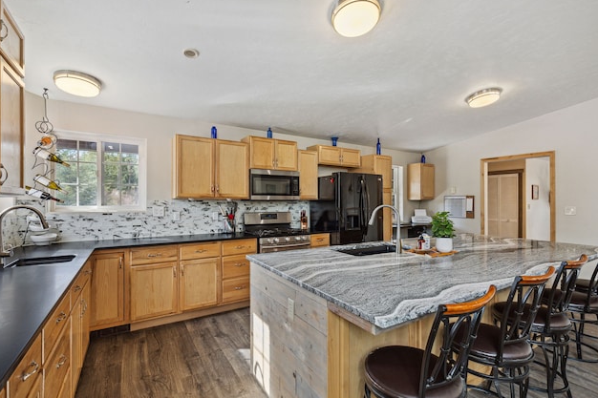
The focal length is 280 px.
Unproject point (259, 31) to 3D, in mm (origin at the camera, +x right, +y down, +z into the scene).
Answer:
(-288, -1225, 2047)

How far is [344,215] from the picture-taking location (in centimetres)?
418

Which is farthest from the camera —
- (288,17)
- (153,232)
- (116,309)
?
(153,232)

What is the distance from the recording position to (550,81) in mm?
3261

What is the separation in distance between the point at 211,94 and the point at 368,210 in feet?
9.18

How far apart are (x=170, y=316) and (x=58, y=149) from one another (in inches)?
84.6

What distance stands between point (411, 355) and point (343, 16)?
1.96 metres

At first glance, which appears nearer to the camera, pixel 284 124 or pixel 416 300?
pixel 416 300

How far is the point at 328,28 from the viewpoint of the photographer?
2068mm

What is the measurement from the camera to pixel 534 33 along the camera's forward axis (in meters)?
2.38

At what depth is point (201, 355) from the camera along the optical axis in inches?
96.3

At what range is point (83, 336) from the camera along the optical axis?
7.01 feet

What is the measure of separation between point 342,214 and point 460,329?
268 cm

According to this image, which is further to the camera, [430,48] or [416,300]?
[430,48]

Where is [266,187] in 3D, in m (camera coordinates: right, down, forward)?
(-0.45, -0.16, 3.83)

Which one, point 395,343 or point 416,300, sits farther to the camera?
point 395,343

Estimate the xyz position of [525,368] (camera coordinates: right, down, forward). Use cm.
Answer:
(122, 91, 151)

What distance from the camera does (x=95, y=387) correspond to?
2025 millimetres

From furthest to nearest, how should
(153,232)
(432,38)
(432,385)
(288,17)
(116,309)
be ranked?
(153,232), (116,309), (432,38), (288,17), (432,385)

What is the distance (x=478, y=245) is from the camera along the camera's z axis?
8.60 ft

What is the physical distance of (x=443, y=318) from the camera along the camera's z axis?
40.5 inches

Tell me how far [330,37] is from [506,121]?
386 cm

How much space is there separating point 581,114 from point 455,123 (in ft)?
5.23
